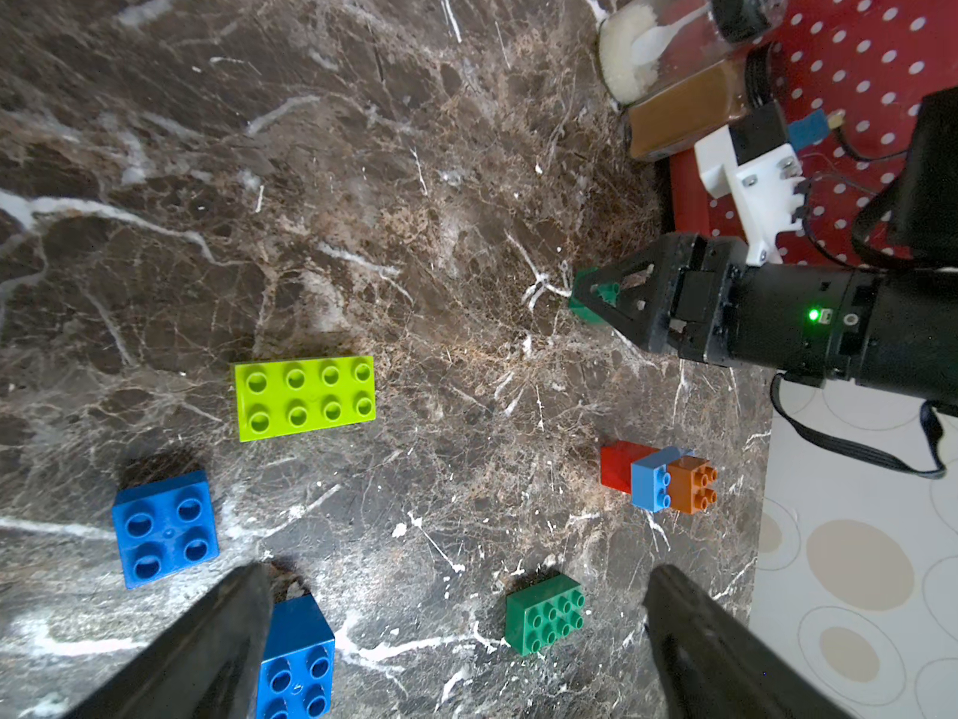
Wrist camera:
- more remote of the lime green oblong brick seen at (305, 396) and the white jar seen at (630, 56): white jar
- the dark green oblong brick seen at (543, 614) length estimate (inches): 3
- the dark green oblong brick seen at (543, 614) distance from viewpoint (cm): 29
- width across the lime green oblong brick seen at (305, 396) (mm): 31
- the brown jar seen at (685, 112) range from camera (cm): 32
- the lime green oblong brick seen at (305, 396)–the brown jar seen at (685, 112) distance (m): 0.35
